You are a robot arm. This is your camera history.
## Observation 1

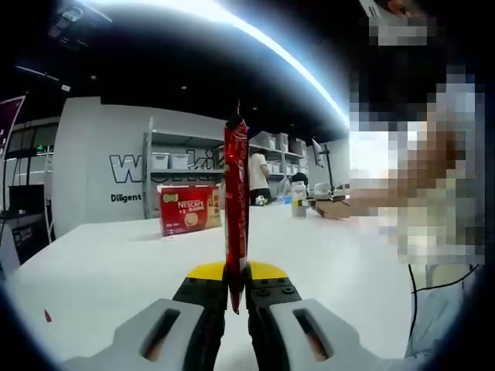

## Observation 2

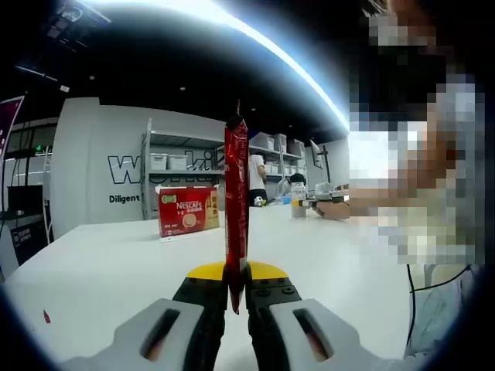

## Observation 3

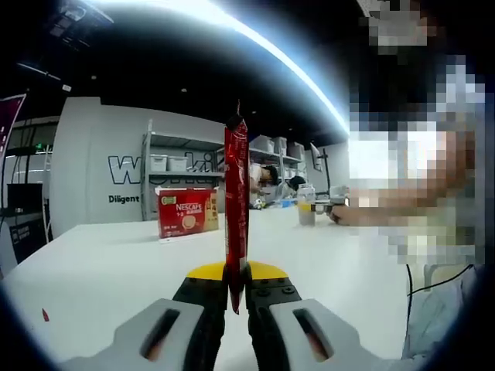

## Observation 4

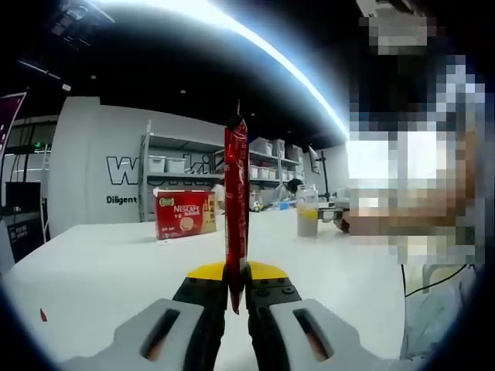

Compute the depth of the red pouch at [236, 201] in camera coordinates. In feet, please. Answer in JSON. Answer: {"value_ft": 0.3}
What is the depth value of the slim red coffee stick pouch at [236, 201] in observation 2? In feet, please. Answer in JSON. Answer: {"value_ft": 0.3}
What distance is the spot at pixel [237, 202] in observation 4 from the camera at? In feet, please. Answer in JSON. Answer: {"value_ft": 0.3}
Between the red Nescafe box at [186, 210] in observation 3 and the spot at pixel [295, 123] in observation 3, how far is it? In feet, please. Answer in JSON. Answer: {"value_ft": 13.8}
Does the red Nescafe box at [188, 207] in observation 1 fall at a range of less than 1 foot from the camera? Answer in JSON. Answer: {"value": false}
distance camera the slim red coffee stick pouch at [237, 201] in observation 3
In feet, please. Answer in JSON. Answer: {"value_ft": 0.3}
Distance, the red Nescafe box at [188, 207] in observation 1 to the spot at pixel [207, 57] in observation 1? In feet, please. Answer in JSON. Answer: {"value_ft": 7.3}
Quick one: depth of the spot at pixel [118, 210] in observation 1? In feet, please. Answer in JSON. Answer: {"value_ft": 6.7}
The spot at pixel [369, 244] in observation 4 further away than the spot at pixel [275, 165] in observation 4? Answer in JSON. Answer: {"value": false}
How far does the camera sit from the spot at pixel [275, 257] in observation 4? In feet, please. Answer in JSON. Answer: {"value_ft": 1.1}
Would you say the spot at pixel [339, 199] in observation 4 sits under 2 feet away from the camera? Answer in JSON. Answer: {"value": true}
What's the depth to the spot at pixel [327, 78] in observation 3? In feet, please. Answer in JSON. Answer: {"value_ft": 7.2}
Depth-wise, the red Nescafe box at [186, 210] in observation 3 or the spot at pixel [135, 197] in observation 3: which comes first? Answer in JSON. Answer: {"value": "red Nescafe box at [186, 210] in observation 3"}
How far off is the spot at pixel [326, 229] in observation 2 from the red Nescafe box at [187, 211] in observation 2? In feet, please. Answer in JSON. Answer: {"value_ft": 1.6}
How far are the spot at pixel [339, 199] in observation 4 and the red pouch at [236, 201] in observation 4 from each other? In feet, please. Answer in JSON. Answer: {"value_ft": 1.5}
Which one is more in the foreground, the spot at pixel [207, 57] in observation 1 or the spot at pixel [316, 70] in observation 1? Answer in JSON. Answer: {"value": "spot at pixel [207, 57] in observation 1"}
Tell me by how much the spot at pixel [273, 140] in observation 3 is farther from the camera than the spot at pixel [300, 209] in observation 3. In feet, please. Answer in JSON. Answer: {"value_ft": 11.5}
